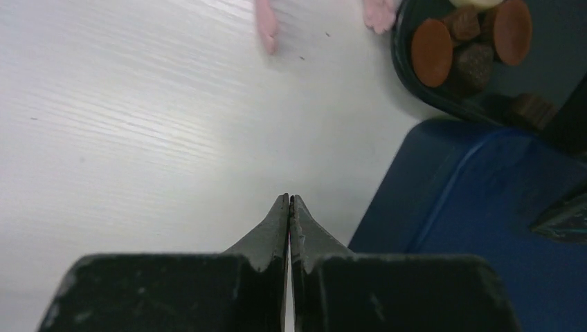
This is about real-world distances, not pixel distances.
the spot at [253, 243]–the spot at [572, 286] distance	20.0 cm
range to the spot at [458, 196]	14.8 cm
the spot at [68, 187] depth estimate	17.7 cm
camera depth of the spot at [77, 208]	18.1 cm
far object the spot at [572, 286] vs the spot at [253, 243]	the spot at [572, 286]
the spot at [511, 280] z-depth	16.5 cm
